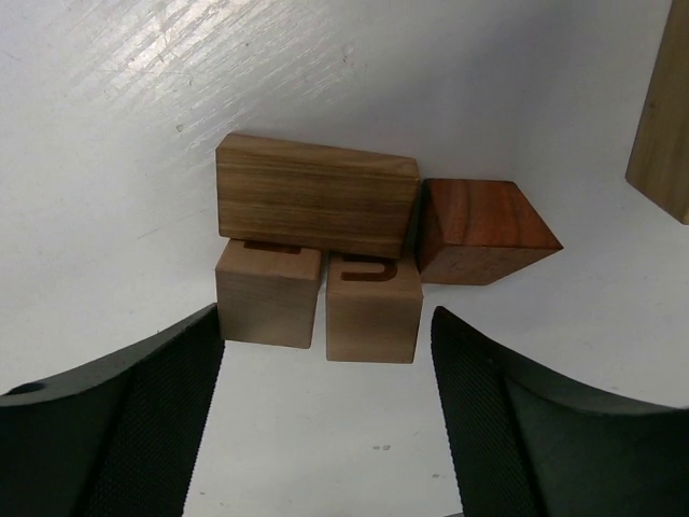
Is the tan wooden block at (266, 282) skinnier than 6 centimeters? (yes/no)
yes
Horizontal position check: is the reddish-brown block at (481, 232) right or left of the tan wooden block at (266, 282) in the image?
right
